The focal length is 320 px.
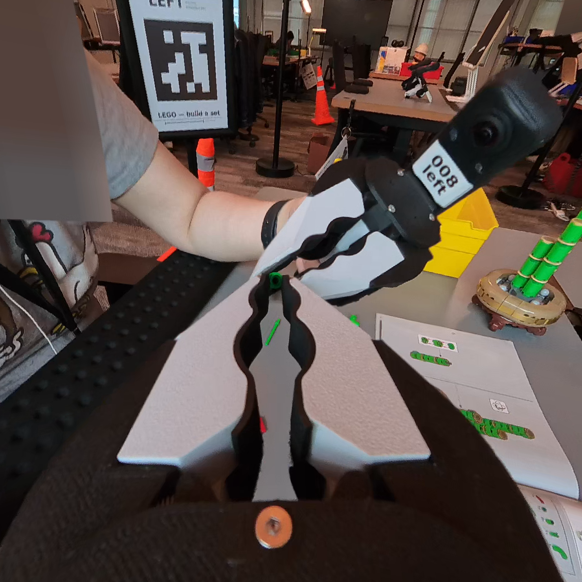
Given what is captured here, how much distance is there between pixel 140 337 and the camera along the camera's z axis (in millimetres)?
347

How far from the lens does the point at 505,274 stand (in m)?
0.458

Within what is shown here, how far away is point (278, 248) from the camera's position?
16.4 cm

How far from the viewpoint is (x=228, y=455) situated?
0.068 metres

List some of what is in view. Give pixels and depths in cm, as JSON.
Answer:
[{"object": "thin green rod", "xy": [272, 331], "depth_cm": 39.7}, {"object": "open booklet", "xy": [474, 387], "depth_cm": 35.9}]

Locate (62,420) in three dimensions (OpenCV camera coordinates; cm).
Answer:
(-19.8, 11.2, 26.1)

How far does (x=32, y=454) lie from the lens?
0.777 feet

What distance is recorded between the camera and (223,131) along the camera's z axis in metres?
0.897

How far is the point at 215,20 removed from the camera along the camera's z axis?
2.455 feet

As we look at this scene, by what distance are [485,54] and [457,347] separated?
1.878 meters

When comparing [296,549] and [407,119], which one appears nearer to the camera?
[296,549]

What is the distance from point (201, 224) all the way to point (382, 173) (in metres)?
0.297

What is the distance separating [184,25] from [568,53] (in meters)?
4.695

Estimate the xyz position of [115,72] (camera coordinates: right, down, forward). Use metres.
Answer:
(-1.408, -1.740, 2.581)

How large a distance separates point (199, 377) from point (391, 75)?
3.925 meters

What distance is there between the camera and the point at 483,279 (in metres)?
0.451

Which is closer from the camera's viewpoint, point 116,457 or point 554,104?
point 116,457

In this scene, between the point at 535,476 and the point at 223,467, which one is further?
the point at 535,476
